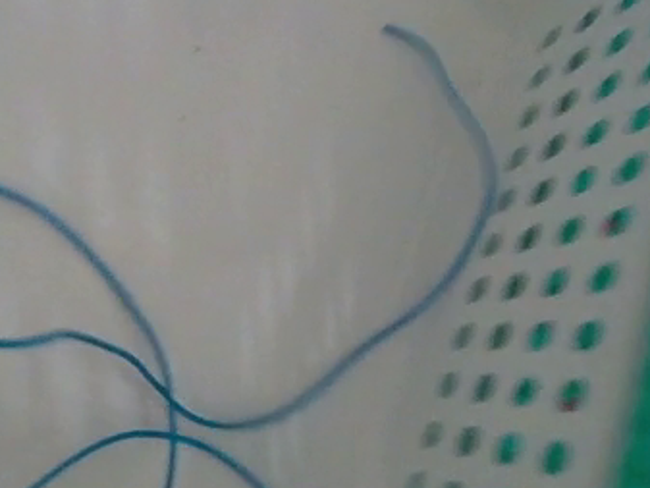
Is point (444, 369) less than 300 mm from the camera?
Yes
Does the white basket at (552, 271) lie beyond 130 mm of the camera?
Yes
Could you work out the distance between the white basket at (552, 271) and point (290, 45)?
That's roughly 103 mm.
What's the depth of point (627, 467) in this frame?
Maybe 156 mm.
How far away does point (637, 174) sit from the point where this was shot?
Maybe 196 mm.
What's the distance to point (290, 45) from the camera position?
The camera is 236 mm from point (290, 45).
